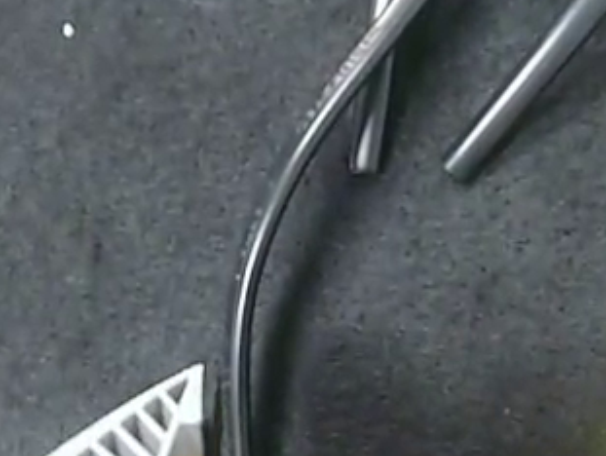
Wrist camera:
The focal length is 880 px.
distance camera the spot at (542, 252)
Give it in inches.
Roughly 5 inches.
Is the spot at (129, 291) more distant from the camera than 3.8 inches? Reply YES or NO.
YES.
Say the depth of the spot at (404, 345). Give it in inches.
Roughly 5 inches.
